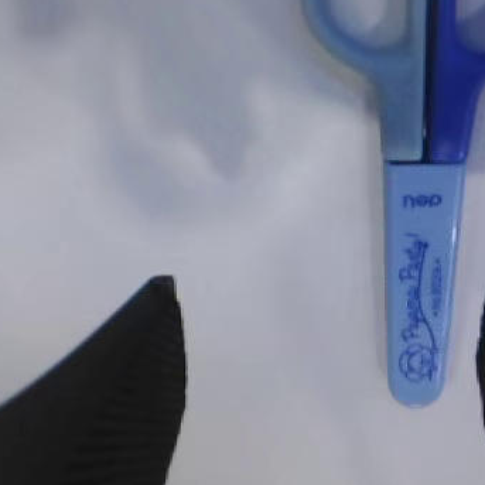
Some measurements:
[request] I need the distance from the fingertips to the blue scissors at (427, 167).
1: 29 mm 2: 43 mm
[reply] 2
